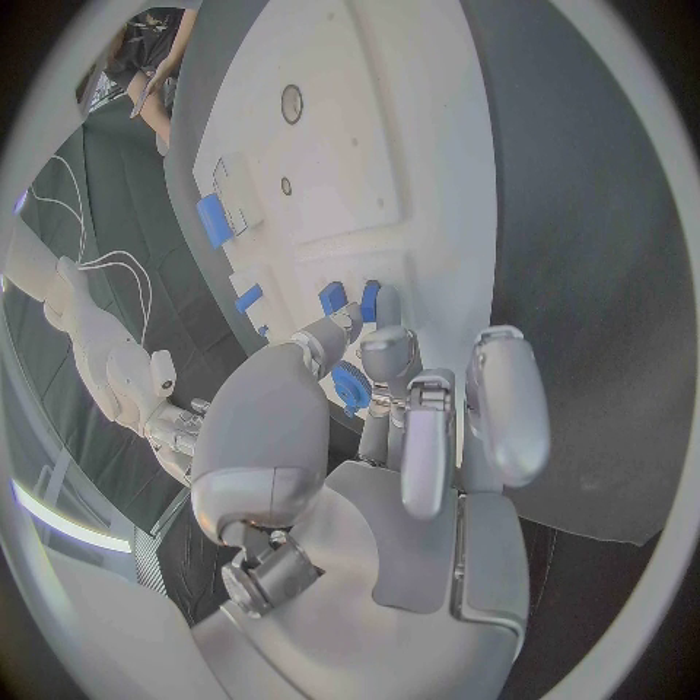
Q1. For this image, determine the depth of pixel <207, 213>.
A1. 19.7 cm.

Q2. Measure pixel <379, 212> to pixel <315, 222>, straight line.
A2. 5.5 cm.

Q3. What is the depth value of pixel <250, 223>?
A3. 16.8 cm.

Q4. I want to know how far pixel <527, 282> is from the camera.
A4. 8.2 cm.

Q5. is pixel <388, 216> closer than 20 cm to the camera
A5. Yes.

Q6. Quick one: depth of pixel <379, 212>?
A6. 10.1 cm.

